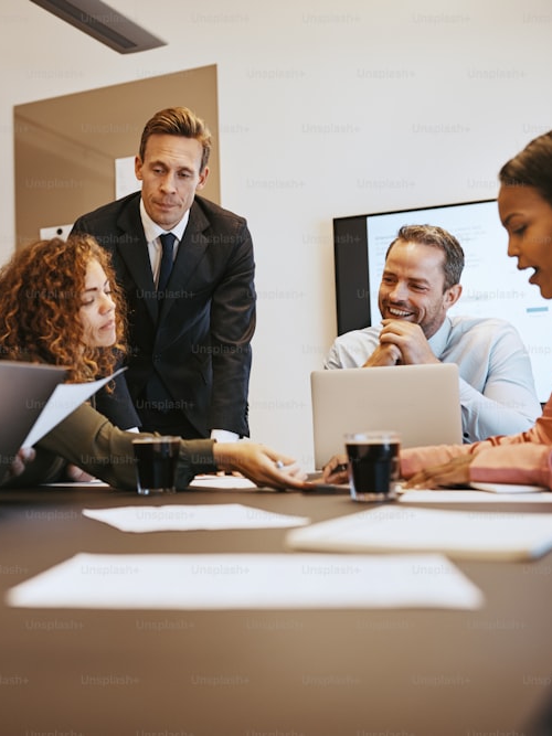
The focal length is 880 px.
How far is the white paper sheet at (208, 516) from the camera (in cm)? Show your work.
Edges: (100, 522), (298, 516)
Physical span ≈ 25.6 cm
Span in the image = sqrt((298 - 100)^2 + (522 - 516)^2) = 198 px
Distance = focal length * physical span / span in the image = 880 * 25.6 / 198 = 113.8 cm
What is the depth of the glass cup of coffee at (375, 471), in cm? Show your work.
Edges: (373, 432), (373, 502)
Physical span ≈ 10.8 cm
Span in the image = 502 - 432 = 70 px
Distance = focal length * physical span / span in the image = 880 * 10.8 / 70 = 135.8 cm
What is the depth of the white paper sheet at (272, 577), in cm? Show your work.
Edges: (10, 589), (480, 589)
Physical span ≈ 36.5 cm
Span in the image = 480 - 10 = 470 px
Distance = focal length * physical span / span in the image = 880 * 36.5 / 470 = 68.3 cm
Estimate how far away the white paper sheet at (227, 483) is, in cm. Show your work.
Edges: (189, 484), (256, 486)
Physical span ≈ 13.6 cm
Span in the image = sqrt((256 - 189)^2 + (486 - 484)^2) = 67 px
Distance = focal length * physical span / span in the image = 880 * 13.6 / 67 = 178.6 cm
